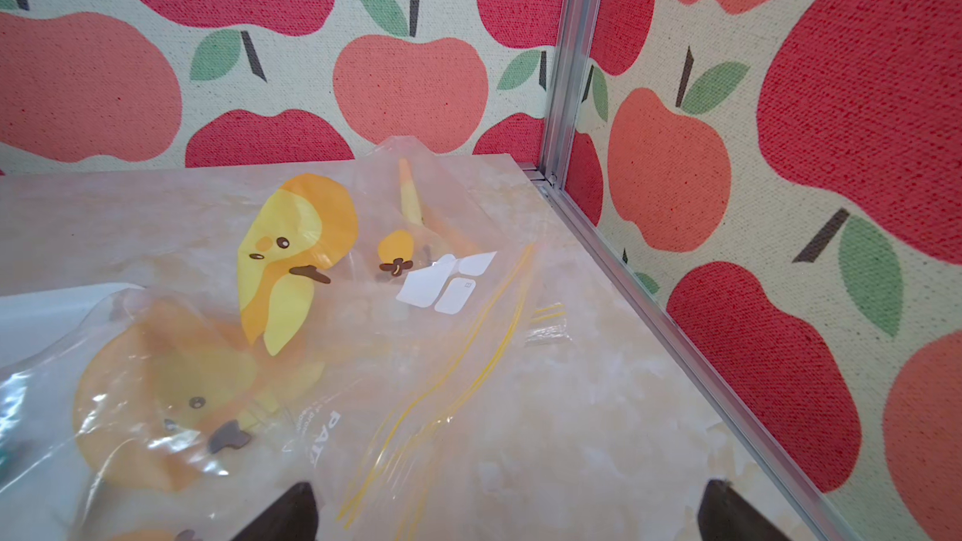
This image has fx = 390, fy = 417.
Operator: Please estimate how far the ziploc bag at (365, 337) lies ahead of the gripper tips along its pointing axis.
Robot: 17.0 centimeters.
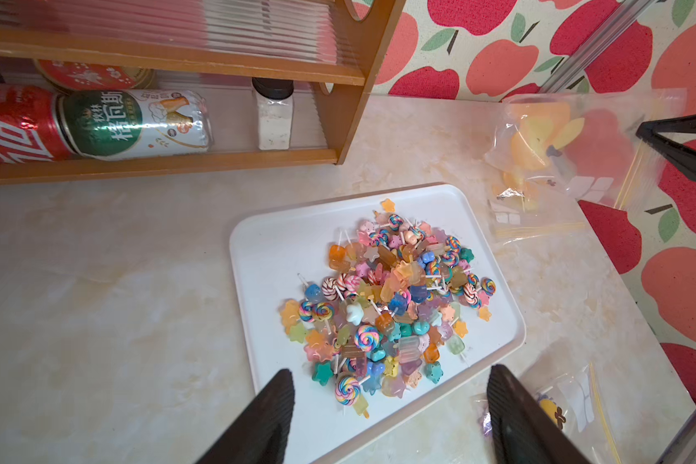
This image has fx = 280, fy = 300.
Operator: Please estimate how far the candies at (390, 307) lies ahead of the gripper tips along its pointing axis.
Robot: 19.9 centimeters.
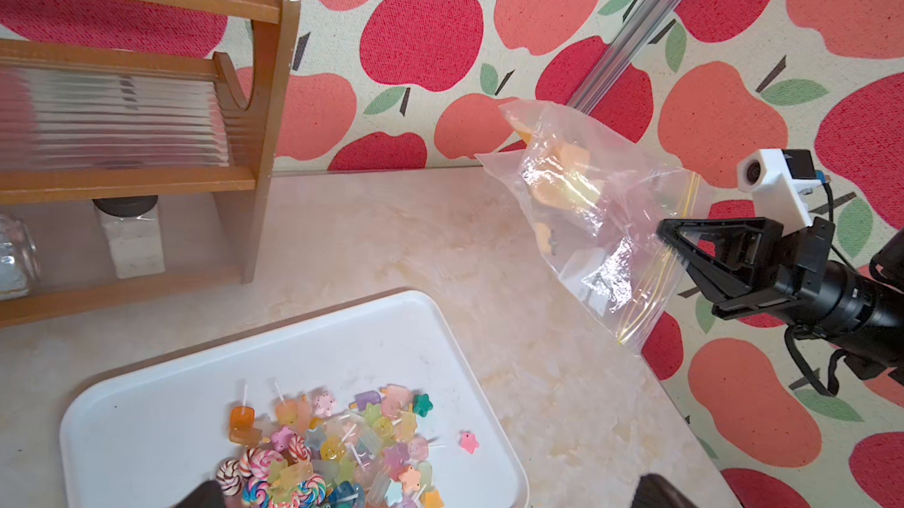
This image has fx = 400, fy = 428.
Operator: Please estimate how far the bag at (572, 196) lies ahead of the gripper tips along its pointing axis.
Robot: 28.4 centimeters.
